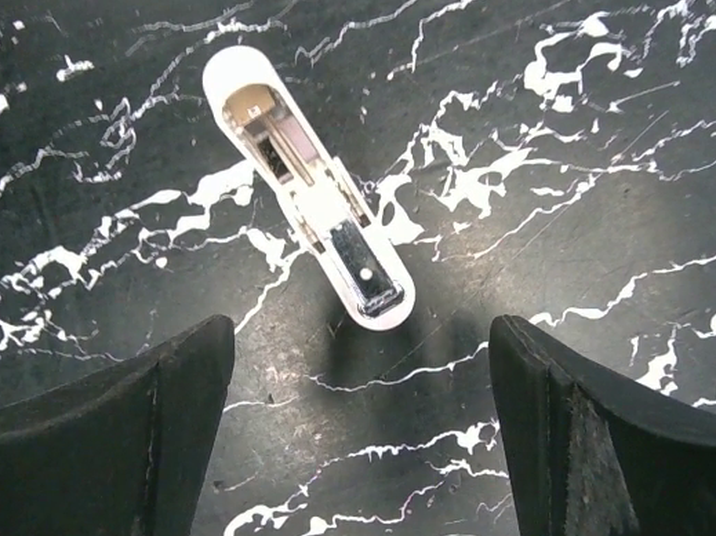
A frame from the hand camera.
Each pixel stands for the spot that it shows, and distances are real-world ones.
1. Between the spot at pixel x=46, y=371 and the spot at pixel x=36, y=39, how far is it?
Roughly 140 mm
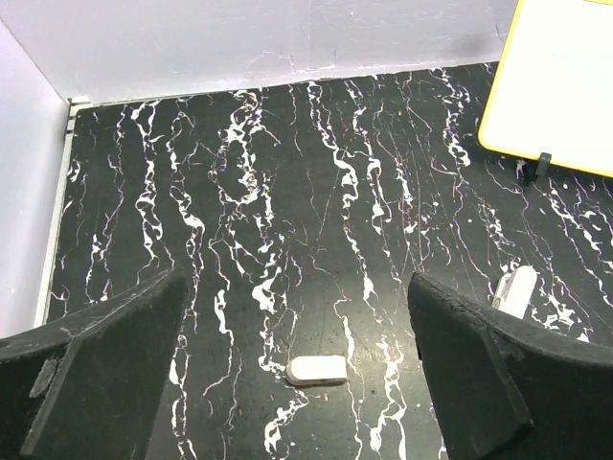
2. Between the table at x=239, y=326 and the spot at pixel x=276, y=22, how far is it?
Roughly 424 mm
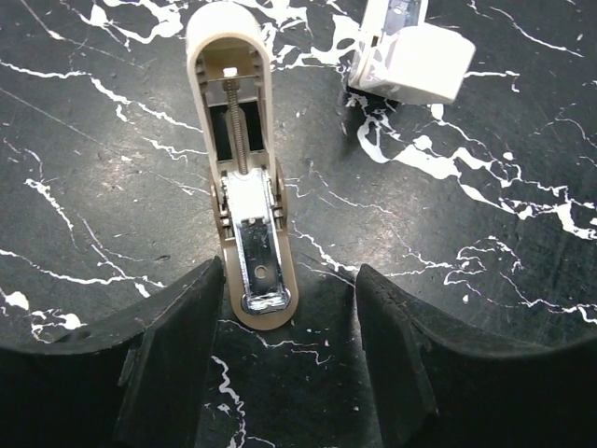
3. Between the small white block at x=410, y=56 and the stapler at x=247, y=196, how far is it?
Roughly 70 mm
